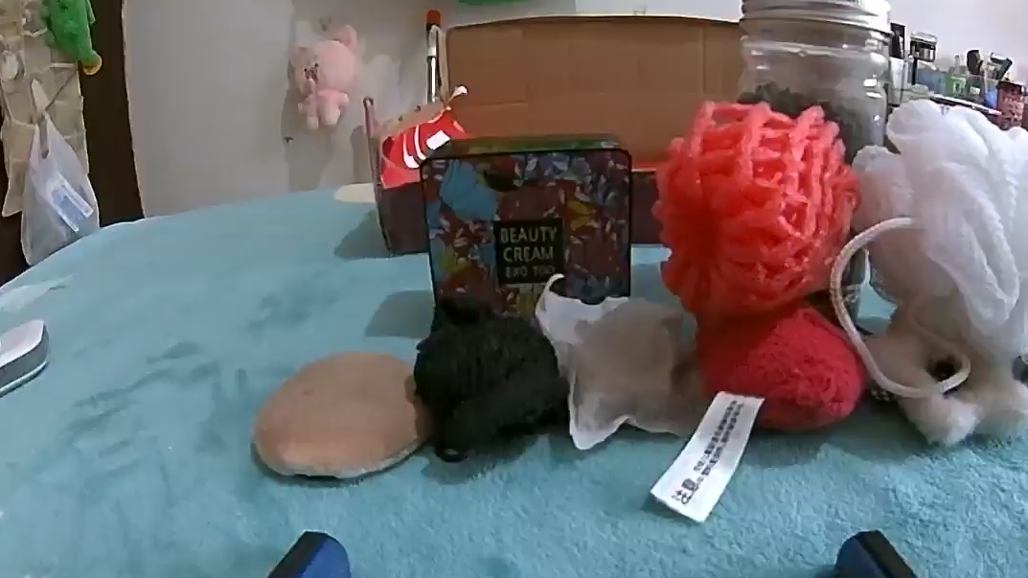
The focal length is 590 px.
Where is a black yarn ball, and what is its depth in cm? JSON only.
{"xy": [484, 381], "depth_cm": 13.6}
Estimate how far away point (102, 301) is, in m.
0.263
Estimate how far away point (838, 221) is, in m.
0.139
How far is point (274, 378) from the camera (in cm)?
17.9
